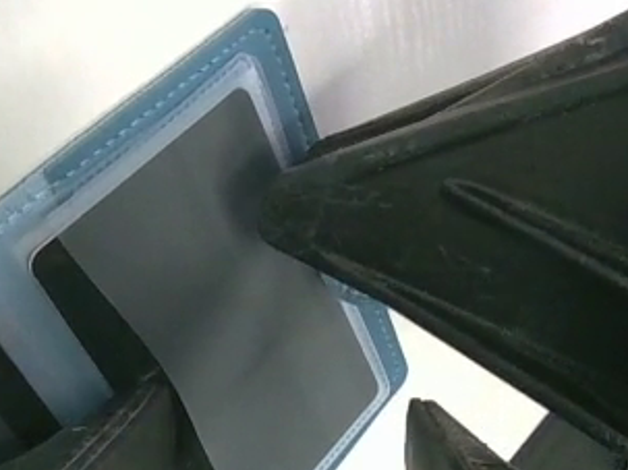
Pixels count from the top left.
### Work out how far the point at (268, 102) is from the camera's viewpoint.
roughly 16.3 cm

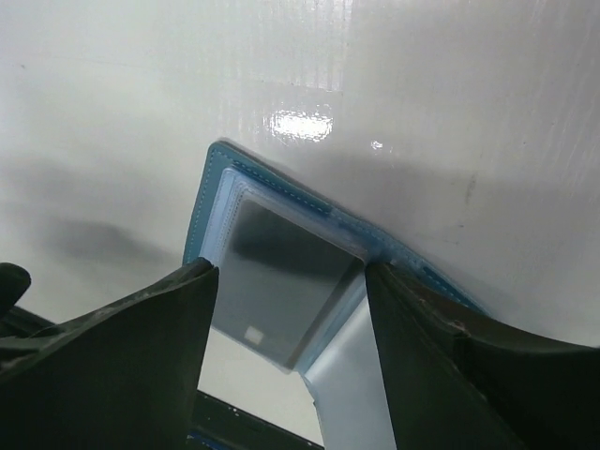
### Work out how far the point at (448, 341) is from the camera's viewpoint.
roughly 7.2 cm

